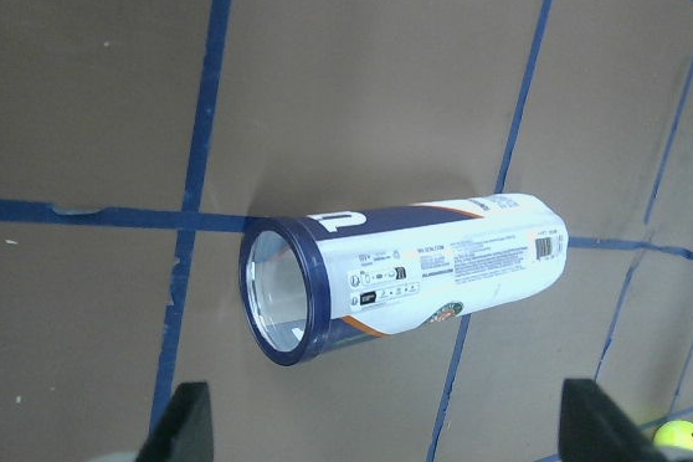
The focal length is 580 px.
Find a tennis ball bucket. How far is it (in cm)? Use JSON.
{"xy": [328, 280], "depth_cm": 27.4}
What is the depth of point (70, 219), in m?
0.266
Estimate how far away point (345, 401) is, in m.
0.407
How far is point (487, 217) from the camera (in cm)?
35.0
